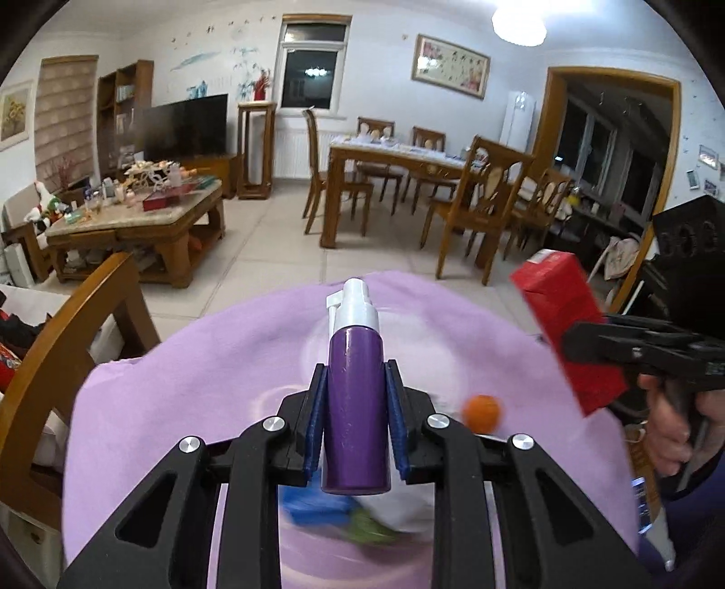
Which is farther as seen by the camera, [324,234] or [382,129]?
[382,129]

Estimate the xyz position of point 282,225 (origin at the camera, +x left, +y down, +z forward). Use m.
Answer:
(0.661, -0.719, 2.389)

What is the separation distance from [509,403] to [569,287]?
21.8 cm

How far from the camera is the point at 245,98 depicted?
2589 mm

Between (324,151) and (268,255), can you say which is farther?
(324,151)

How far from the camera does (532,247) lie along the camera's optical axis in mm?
2838

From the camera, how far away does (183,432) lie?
0.628 ft

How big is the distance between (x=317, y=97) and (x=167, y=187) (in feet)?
7.866

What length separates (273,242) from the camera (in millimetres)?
2116

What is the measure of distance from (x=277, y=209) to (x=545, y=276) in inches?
115.53

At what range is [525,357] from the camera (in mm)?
292

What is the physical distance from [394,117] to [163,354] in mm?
3676

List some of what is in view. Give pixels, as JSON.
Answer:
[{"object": "ceiling lamp", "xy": [519, 20]}]

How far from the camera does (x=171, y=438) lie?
0.601 feet

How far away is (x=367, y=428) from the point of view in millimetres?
84

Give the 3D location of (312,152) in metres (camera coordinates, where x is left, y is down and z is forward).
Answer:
(0.333, -1.195, 1.939)

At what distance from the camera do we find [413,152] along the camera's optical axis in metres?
1.782

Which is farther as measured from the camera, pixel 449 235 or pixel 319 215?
pixel 319 215
